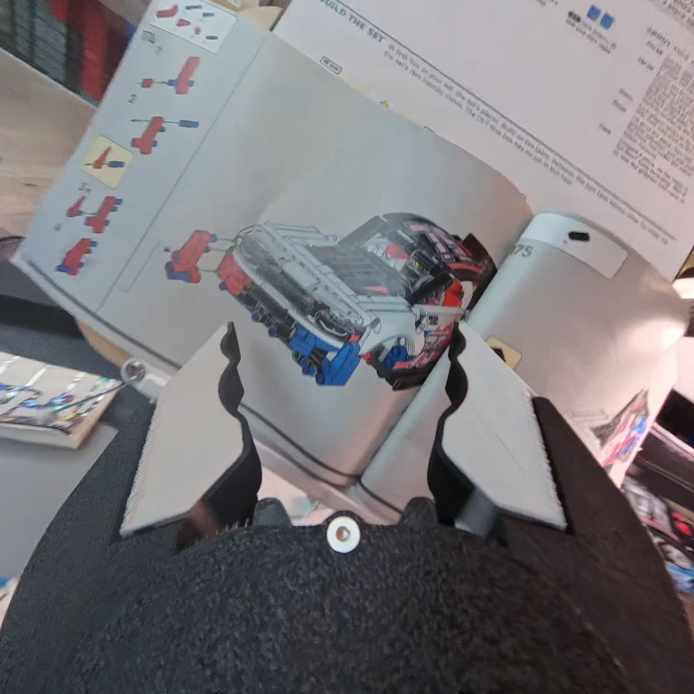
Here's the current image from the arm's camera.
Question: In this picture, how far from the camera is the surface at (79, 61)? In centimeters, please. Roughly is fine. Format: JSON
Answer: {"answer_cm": 323}

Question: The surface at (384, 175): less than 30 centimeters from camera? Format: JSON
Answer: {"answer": true}

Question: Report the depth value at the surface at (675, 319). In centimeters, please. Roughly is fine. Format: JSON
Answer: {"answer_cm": 17}

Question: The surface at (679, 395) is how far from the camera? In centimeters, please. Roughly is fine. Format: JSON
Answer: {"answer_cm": 32}

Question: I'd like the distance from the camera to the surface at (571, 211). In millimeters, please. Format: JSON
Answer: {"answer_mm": 175}

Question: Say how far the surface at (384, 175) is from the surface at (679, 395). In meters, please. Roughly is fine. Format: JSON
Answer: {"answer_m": 0.41}

